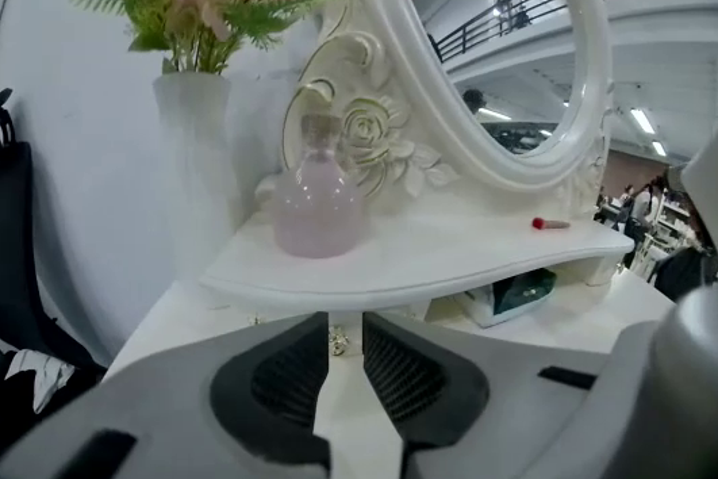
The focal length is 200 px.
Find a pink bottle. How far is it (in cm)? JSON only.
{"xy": [315, 199], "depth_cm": 15.3}
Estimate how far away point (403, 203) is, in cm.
25.2
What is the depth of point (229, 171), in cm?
18.7
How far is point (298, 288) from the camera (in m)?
0.125
